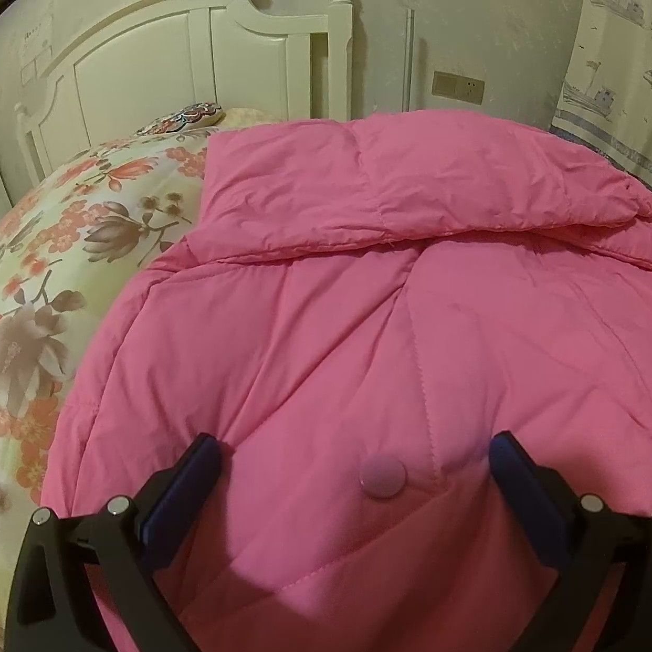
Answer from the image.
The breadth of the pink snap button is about 1.4 cm.
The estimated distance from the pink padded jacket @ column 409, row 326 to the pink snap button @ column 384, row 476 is 6.4 cm.
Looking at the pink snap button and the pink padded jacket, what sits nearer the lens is the pink snap button.
